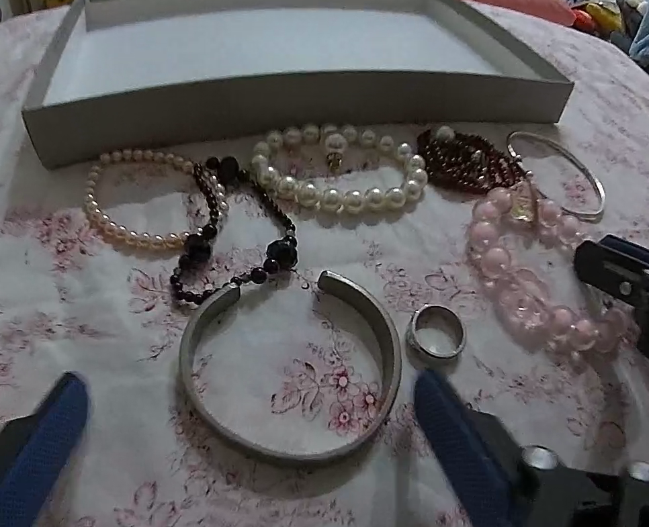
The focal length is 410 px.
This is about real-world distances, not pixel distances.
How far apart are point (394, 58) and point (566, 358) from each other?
0.224 m

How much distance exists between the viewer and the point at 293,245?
150mm

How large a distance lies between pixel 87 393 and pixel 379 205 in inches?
5.10

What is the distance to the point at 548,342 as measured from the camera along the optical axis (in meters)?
0.146

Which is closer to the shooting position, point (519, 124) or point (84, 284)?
point (84, 284)

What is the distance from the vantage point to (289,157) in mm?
186

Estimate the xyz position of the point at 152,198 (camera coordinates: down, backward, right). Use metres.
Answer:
(-0.027, -0.159, -0.070)

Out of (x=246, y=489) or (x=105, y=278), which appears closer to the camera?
(x=246, y=489)

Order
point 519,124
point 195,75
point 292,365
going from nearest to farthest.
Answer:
1. point 292,365
2. point 195,75
3. point 519,124

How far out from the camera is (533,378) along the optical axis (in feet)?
0.445

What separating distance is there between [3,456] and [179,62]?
0.796 ft

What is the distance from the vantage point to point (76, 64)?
0.219 meters

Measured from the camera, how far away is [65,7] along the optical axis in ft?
0.994

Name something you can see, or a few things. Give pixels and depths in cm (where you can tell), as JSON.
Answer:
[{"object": "white pearl bracelet", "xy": [347, 188]}, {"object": "dark red bead strand", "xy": [468, 162]}, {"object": "small pearl bracelet", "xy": [119, 219]}, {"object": "empty grey tray", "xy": [293, 94], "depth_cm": 17.8}, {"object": "thin silver bangle", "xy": [569, 172]}, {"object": "silver ring", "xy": [436, 341]}]

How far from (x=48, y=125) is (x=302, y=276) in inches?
5.04

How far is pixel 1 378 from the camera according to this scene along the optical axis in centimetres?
10.3

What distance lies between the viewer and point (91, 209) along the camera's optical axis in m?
0.146

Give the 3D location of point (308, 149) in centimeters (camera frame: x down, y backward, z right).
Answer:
(-5.4, -19.1, -0.7)
